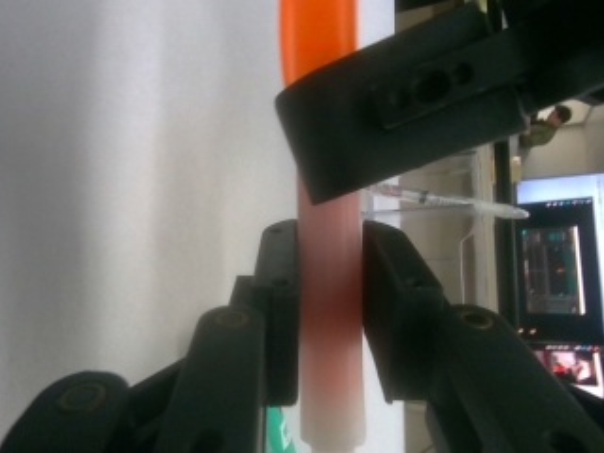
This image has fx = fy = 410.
I need to know which is nearer the camera, the point at (17, 38) or the point at (569, 233).
Answer: point at (17, 38)
Please estimate how far the point at (569, 233) lies from the point at (285, 187). Measure in cm. Leave out the unit.
Answer: 161.0
Depth estimate for the point at (208, 138), please. Measure in cm. Leave out the unit.
Answer: 18.2
